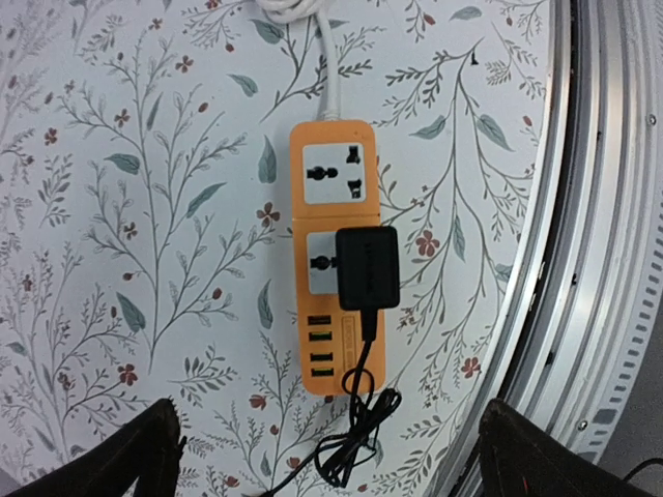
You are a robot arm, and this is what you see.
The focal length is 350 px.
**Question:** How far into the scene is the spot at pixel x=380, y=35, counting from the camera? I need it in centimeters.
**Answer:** Somewhere near 22.1 cm.

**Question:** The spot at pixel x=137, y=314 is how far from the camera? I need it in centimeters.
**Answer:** It's 22.7 cm away.

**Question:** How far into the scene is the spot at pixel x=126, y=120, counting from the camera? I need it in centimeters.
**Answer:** Around 22.5 cm.

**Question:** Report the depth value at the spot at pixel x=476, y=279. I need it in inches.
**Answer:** Its depth is about 8.7 in.

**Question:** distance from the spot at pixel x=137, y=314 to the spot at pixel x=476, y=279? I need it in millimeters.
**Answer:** Roughly 239 mm.

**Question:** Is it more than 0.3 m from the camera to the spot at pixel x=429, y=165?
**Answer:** No.

